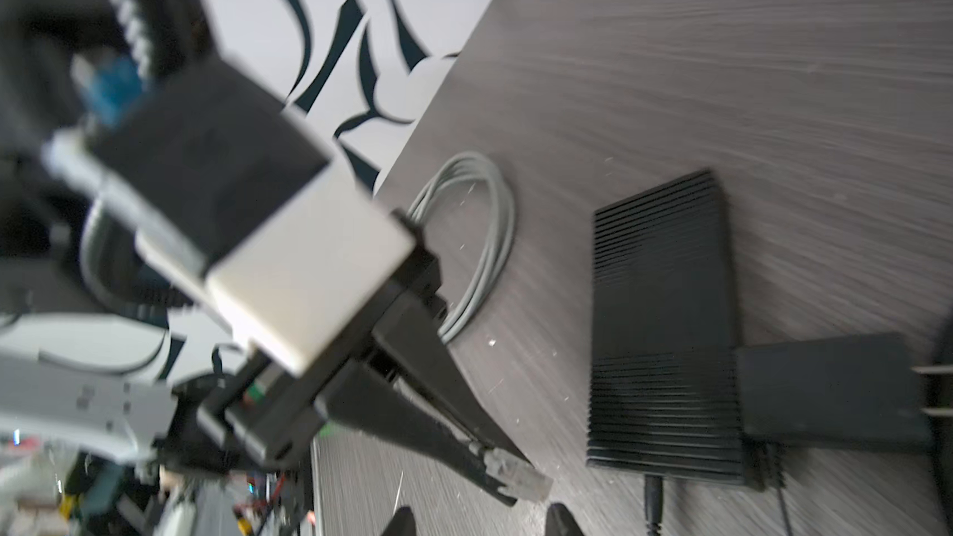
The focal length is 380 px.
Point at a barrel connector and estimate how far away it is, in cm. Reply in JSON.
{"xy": [653, 504], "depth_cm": 16.4}
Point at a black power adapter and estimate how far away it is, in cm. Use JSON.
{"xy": [832, 391], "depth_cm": 13.1}
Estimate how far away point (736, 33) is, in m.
0.236
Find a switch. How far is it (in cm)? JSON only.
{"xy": [663, 339], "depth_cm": 17.7}
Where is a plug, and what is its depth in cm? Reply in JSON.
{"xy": [519, 474], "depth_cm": 13.4}
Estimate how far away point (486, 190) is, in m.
0.382
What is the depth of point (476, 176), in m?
0.399
